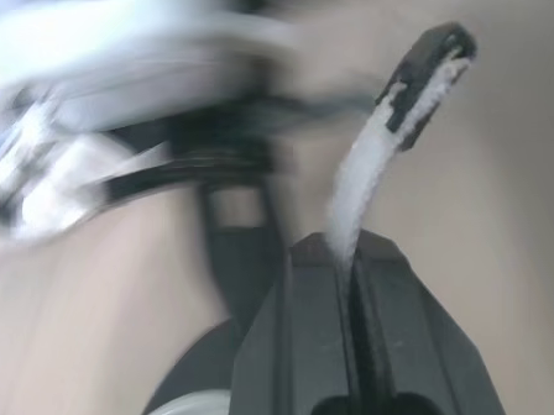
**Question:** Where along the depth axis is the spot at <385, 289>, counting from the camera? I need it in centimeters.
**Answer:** 6.8 cm

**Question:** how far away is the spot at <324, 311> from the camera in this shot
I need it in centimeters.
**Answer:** 6.5 cm

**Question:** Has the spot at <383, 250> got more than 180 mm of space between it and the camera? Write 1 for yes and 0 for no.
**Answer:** 0

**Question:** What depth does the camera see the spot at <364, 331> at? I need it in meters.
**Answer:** 0.066 m

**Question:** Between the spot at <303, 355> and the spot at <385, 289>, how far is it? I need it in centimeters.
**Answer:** 1.6 cm

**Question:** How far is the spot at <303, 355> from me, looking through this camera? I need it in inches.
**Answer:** 2.4 in

